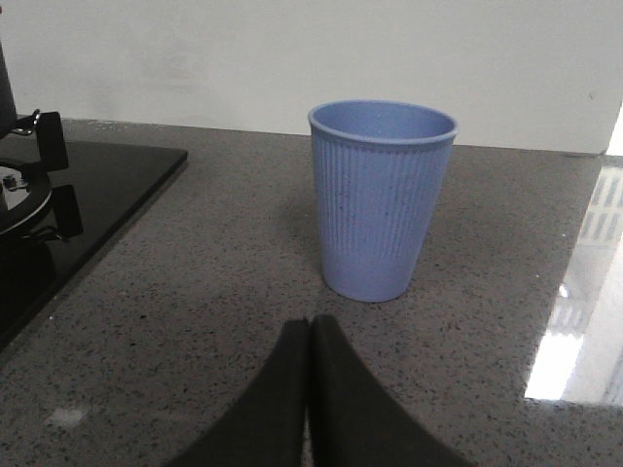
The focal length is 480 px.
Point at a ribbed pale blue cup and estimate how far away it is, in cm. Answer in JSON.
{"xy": [382, 151], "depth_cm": 22.9}
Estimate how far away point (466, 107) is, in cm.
55.0
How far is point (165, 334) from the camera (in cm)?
25.8
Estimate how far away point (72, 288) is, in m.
0.290
